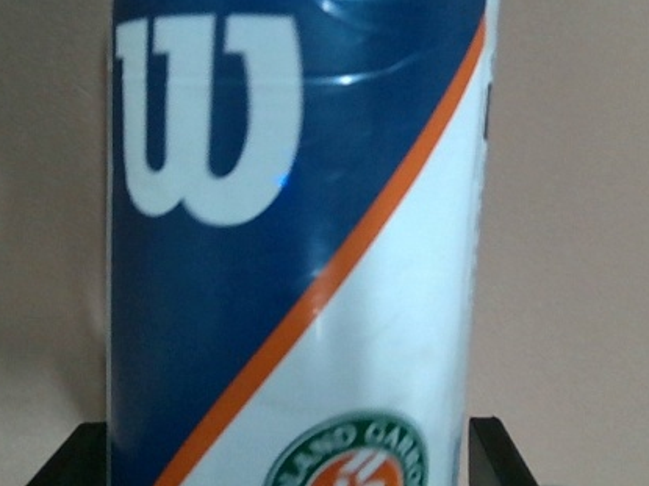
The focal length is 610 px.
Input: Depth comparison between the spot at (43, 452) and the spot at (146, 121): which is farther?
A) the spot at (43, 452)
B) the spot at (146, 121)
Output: A
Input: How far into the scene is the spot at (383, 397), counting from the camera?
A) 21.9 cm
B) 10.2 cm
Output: B
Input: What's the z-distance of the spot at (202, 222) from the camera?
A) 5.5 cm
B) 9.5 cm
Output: B
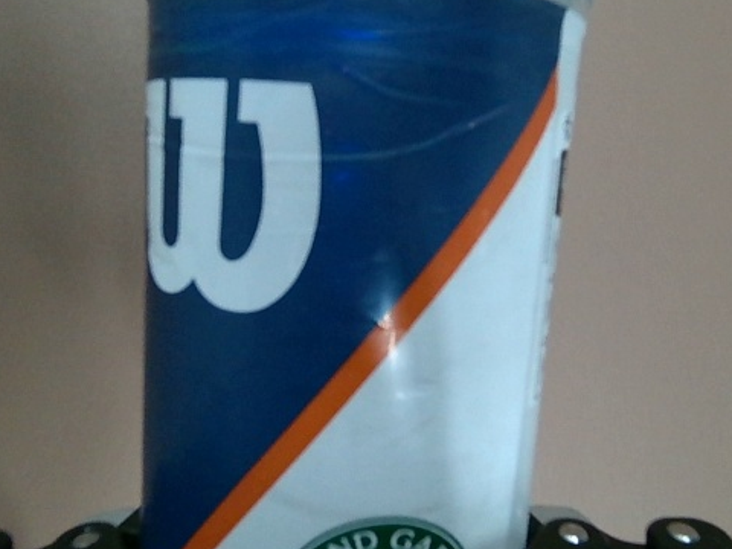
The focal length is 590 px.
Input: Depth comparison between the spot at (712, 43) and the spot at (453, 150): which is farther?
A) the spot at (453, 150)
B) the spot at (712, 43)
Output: B
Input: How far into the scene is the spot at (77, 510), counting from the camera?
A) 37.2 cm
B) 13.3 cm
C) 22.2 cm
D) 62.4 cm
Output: C
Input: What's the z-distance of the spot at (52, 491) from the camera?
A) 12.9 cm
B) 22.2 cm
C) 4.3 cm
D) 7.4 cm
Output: B
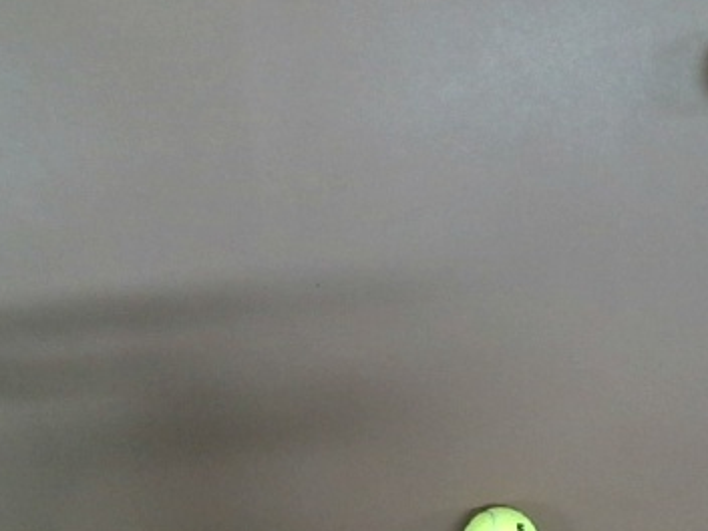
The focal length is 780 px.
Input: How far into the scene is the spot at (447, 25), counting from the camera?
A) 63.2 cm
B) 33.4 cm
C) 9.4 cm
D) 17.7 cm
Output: A
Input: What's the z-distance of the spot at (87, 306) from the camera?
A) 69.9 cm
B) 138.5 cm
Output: A
